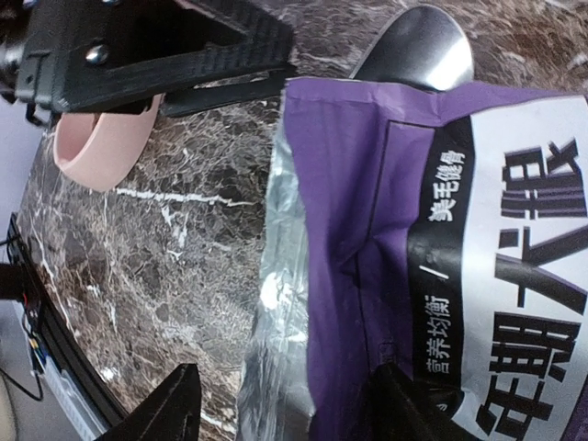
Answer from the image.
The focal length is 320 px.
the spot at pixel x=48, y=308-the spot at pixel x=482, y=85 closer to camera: spot at pixel x=482, y=85
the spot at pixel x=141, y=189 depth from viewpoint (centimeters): 27.7
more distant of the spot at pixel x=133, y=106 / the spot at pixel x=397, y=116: spot at pixel x=133, y=106
